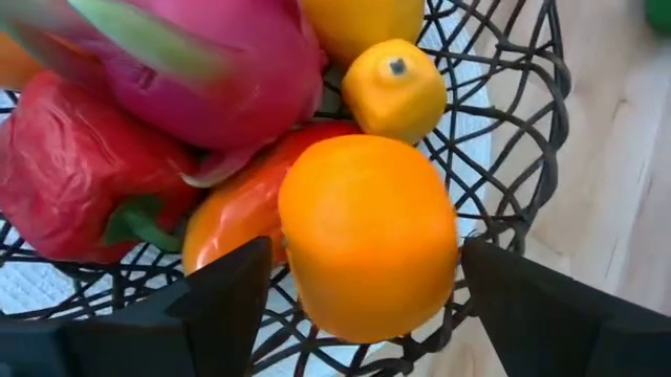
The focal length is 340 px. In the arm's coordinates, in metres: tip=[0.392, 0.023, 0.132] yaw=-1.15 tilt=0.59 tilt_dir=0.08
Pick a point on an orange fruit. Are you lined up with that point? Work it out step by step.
Orange fruit: at (366, 236)
Where the gripper would land: (370, 250)
Error right in the image ≈ -0.003 m
Error up in the image ≈ 0.005 m
Image right, in the arm's axes = (cos(yaw), sin(yaw)) = (cos(-1.15), sin(-1.15)) = (0.408, -0.913)
Image up, in the arm's axes = (-sin(yaw), cos(yaw)) = (0.913, 0.408)
Move = error right × image right + error up × image up = -0.003 × (0.408, -0.913) + 0.005 × (0.913, 0.408) = (0.003, 0.005) m
Target = tip + move = (0.392, 0.023) + (0.003, 0.005) = (0.395, 0.028) m
Distance to move = √(0.003² + 0.005²) = 0.006 m
Lined up (within 0.02 m)? 0.006 < 0.02, so yes
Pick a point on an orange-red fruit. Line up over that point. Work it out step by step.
Orange-red fruit: at (226, 236)
Where the gripper would land: (370, 250)
Error right in the image ≈ -0.051 m
Error up in the image ≈ 0.009 m
Image right, in the arm's axes = (cos(yaw), sin(yaw)) = (cos(-1.15), sin(-1.15)) = (0.408, -0.913)
Image up, in the arm's axes = (-sin(yaw), cos(yaw)) = (0.913, 0.408)
Move = error right × image right + error up × image up = -0.051 × (0.408, -0.913) + 0.009 × (0.913, 0.408) = (-0.013, 0.050) m
Target = tip + move = (0.392, 0.023) + (-0.013, 0.050) = (0.379, 0.073) m
Distance to move = √((-0.013)² + 0.050²) = 0.052 m
Lined up before the move (within 0.02 m)? 0.052 ≥ 0.02, so no
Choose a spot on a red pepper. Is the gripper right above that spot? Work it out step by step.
Red pepper: at (72, 179)
Where the gripper would land: (370, 250)
Error right in the image ≈ -0.108 m
Error up in the image ≈ 0.029 m
Image right, in the arm's axes = (cos(yaw), sin(yaw)) = (cos(-1.15), sin(-1.15)) = (0.408, -0.913)
Image up, in the arm's axes = (-sin(yaw), cos(yaw)) = (0.913, 0.408)
Move = error right × image right + error up × image up = -0.108 × (0.408, -0.913) + 0.029 × (0.913, 0.408) = (-0.018, 0.110) m
Target = tip + move = (0.392, 0.023) + (-0.018, 0.110) = (0.374, 0.133) m
Distance to move = √((-0.018)² + 0.110²) = 0.111 m
Lined up (within 0.02 m)? 0.111 ≥ 0.02, so no
